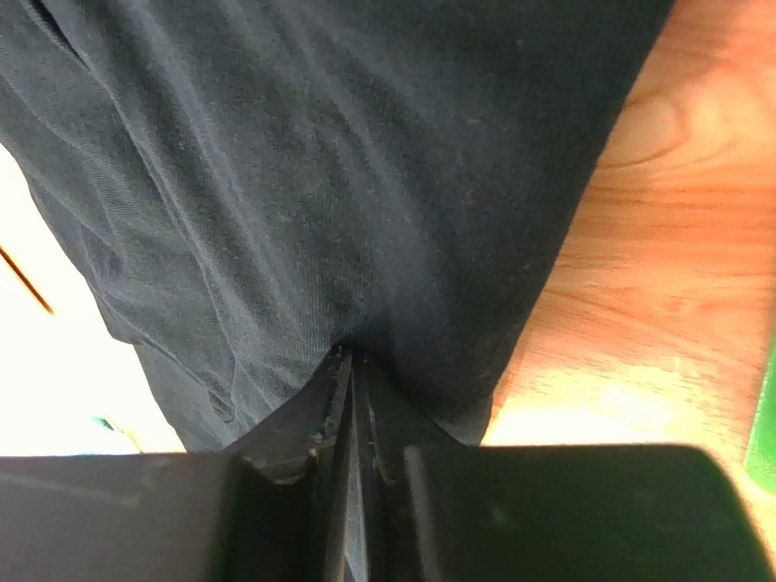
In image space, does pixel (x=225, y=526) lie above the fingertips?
Nope.

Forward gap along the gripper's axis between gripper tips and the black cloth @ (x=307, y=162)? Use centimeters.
0.7 cm more.

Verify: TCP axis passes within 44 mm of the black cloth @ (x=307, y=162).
nope

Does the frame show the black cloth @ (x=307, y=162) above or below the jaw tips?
The black cloth @ (x=307, y=162) appears above the jaw tips in the frame.

